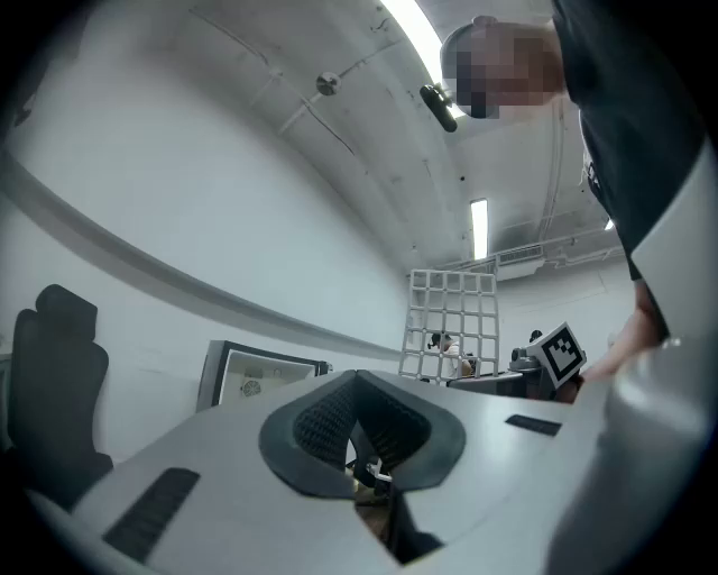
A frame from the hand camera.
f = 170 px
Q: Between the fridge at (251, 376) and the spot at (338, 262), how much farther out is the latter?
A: 1.08 m
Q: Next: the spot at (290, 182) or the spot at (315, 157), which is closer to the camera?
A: the spot at (290, 182)
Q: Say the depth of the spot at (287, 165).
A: 1.38 m
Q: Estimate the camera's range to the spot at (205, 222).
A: 0.75 m
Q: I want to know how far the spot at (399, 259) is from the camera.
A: 3.11 m
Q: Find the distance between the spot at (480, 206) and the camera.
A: 1.62 m
